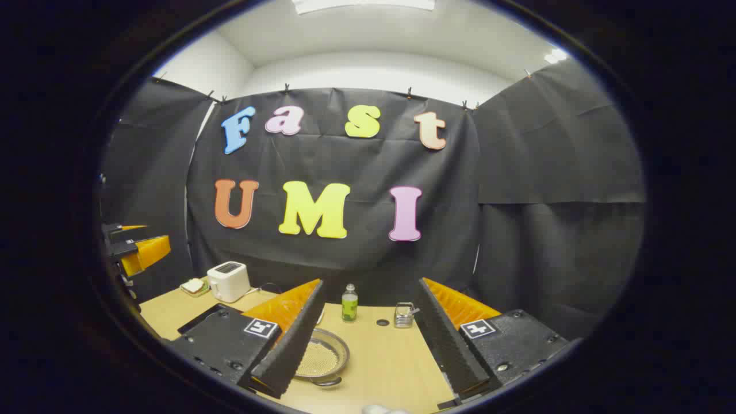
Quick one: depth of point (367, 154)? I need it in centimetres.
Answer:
94.3 cm
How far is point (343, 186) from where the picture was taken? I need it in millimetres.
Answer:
926 mm
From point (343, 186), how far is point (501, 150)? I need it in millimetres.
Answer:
889 mm
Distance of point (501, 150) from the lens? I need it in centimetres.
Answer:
75.4 cm
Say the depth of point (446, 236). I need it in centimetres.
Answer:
92.1 cm
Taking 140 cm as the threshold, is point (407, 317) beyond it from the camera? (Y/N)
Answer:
N
